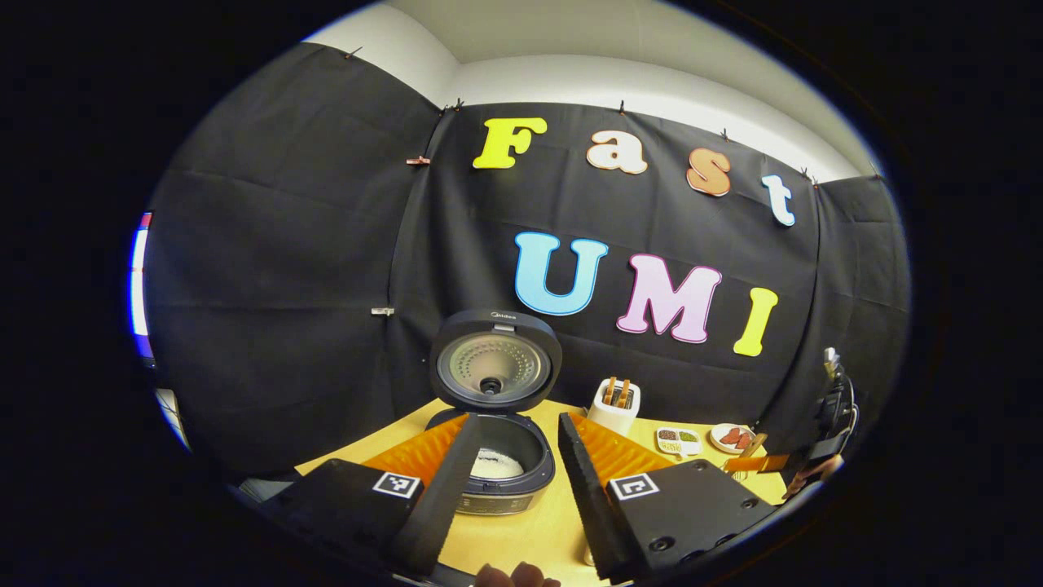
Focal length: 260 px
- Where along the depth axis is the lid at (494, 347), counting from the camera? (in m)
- The depth is 0.431 meters.
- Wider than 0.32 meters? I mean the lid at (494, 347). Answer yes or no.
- no
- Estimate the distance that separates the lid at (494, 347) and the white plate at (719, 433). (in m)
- It comes to 0.868 meters.
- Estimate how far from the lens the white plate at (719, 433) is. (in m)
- It's 0.599 meters away.
